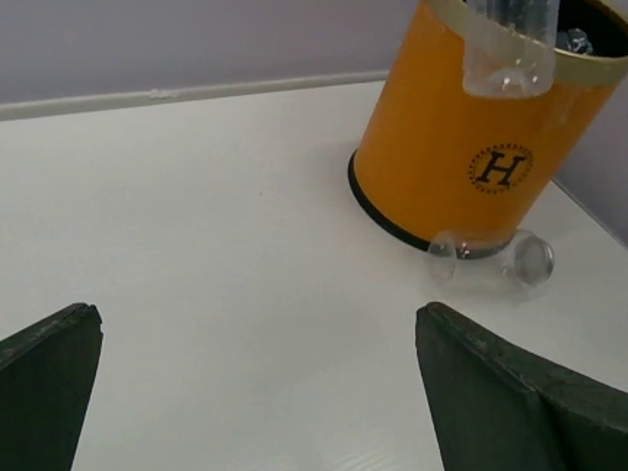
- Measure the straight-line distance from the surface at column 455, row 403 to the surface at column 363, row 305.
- Approx. 47.3 cm
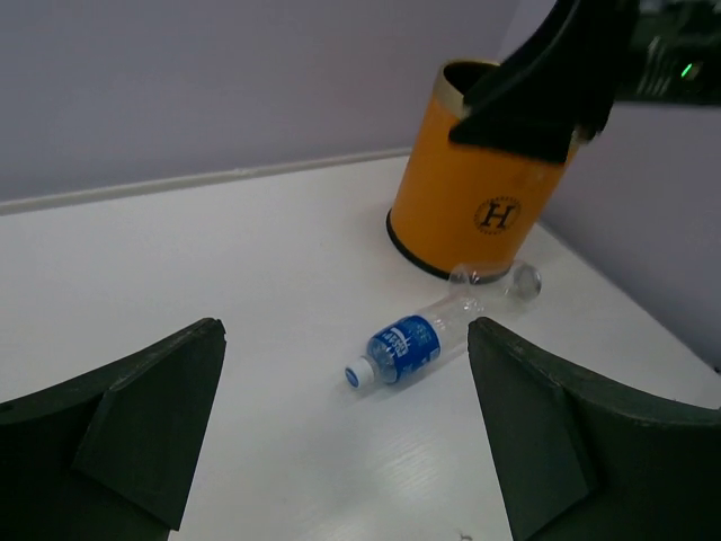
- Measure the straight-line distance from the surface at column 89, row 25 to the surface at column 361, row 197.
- Approx. 45.6 cm
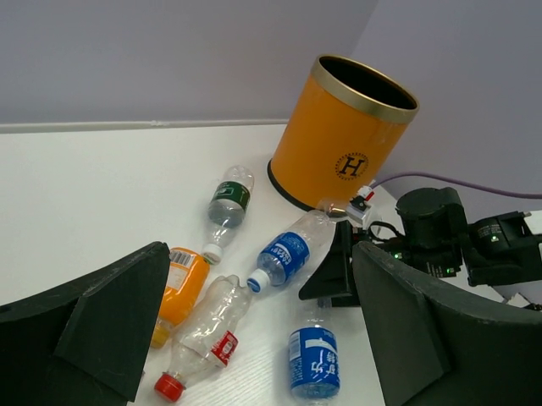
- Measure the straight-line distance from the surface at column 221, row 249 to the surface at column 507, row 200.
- Approx. 65.1 cm
